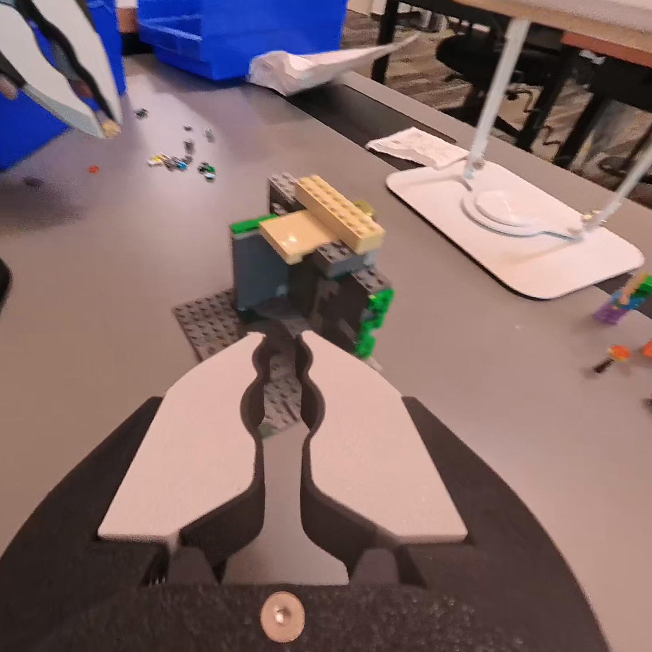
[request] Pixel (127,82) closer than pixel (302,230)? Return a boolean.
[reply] False
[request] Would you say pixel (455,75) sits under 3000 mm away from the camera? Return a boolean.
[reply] True
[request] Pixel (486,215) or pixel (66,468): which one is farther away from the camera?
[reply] Pixel (486,215).
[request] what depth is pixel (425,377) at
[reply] 261 mm.
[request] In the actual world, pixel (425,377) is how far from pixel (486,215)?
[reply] 223 mm.
